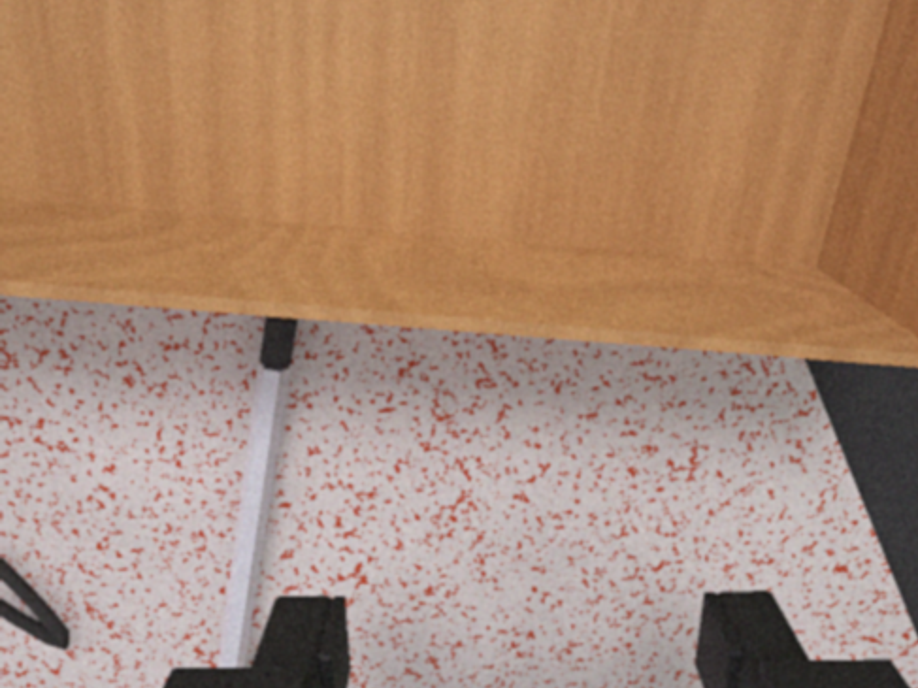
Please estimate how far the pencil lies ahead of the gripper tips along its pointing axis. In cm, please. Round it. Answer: 6 centimetres
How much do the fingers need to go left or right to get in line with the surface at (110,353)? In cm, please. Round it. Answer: left 10 centimetres
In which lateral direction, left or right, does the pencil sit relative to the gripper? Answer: left
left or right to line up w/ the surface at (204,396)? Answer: left
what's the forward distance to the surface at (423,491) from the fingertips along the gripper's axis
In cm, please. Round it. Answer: 7 centimetres
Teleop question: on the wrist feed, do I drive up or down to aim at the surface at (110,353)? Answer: up
